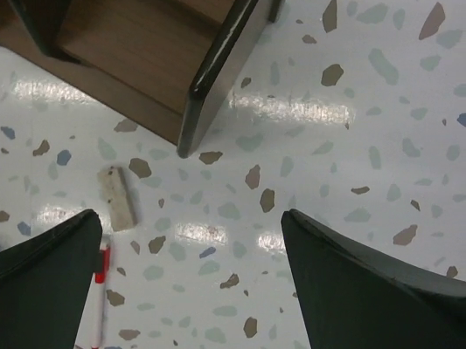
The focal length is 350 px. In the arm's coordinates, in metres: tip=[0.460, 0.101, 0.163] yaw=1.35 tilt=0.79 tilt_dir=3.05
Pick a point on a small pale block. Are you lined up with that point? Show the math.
Small pale block: pixel (111, 178)
Going straight down, the gripper lands at: (214, 180)
Gap right in the picture: about -0.087 m
Gap up in the picture: about 0.001 m
Picture right, in the arm's axes = (cos(yaw), sin(yaw)) = (cos(1.35), sin(1.35)) = (0.219, 0.976)
Picture up, in the arm's axes = (-sin(yaw), cos(yaw)) = (-0.976, 0.219)
Move = gap right * picture right + gap up * picture up = -0.087 * (0.219, 0.976) + 0.001 * (-0.976, 0.219) = (-0.020, -0.085) m
New position = tip + move = (0.460, 0.101) + (-0.020, -0.085) = (0.440, 0.016) m
Distance to move = sqrt((-0.020)^2 + (-0.085)^2) = 0.087 m
Lined up (within 0.02 m)? 0.087 >= 0.02, so no
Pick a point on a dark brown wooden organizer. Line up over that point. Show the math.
Dark brown wooden organizer: pixel (154, 43)
Going straight down, the gripper lands at: (214, 180)
Gap right in the picture: about -0.029 m
Gap up in the picture: about 0.088 m
Picture right, in the arm's axes = (cos(yaw), sin(yaw)) = (cos(1.35), sin(1.35)) = (0.219, 0.976)
Picture up, in the arm's axes = (-sin(yaw), cos(yaw)) = (-0.976, 0.219)
Move = gap right * picture right + gap up * picture up = -0.029 * (0.219, 0.976) + 0.088 * (-0.976, 0.219) = (-0.092, -0.009) m
New position = tip + move = (0.460, 0.101) + (-0.092, -0.009) = (0.368, 0.092) m
Distance to move = sqrt((-0.092)^2 + (-0.009)^2) = 0.092 m
Lined up already (within 0.02 m)? 0.092 >= 0.02, so no
